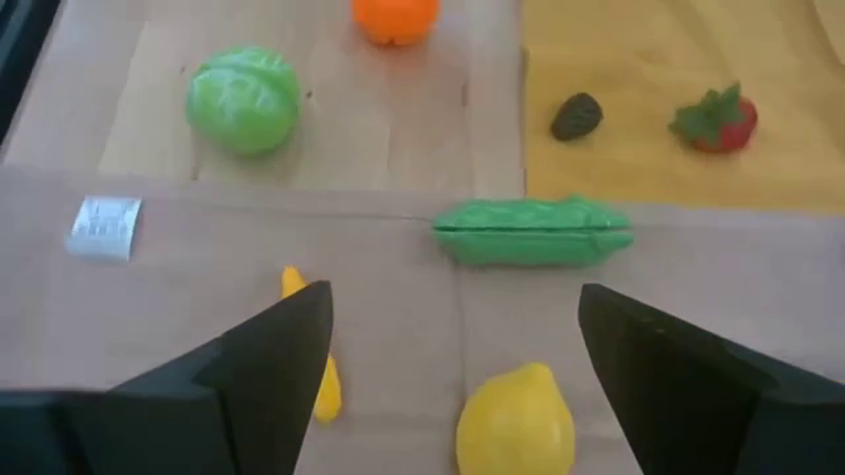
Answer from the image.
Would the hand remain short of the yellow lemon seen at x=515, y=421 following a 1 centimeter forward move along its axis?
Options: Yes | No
Yes
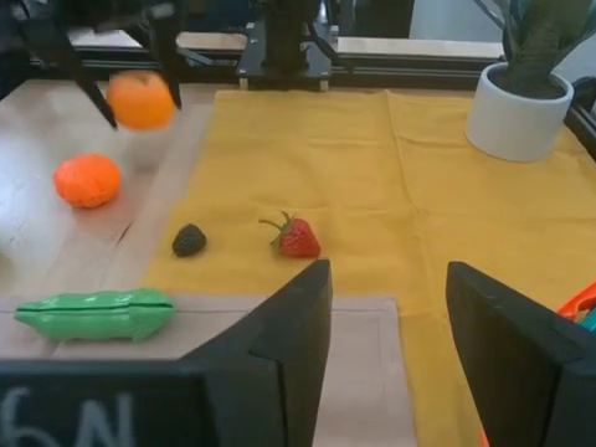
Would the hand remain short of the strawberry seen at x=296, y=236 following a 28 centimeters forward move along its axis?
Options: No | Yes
No
